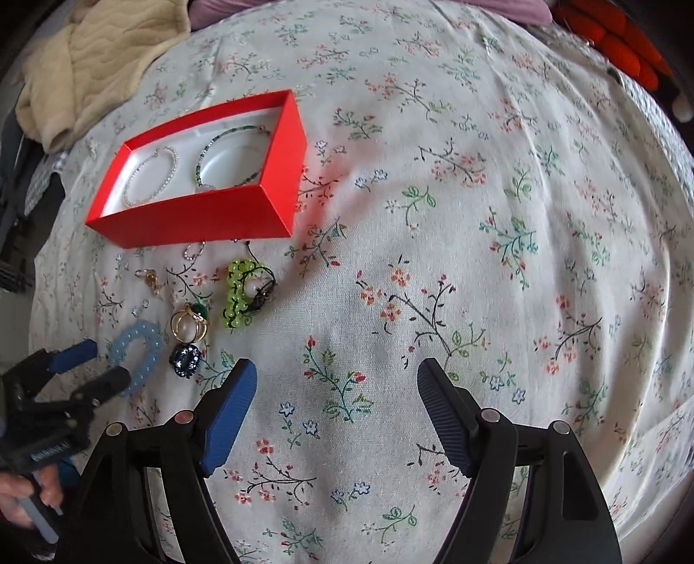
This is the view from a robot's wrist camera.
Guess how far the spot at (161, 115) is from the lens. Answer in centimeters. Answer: About 25.5 cm from the camera.
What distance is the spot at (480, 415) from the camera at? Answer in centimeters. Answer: Depth: 7.0 cm.
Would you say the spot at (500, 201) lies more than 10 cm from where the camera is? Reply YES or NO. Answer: YES
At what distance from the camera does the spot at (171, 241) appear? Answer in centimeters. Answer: Approximately 18.9 cm.
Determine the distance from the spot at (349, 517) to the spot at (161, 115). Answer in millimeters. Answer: ~495 mm
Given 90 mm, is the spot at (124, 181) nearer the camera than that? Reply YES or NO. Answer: NO
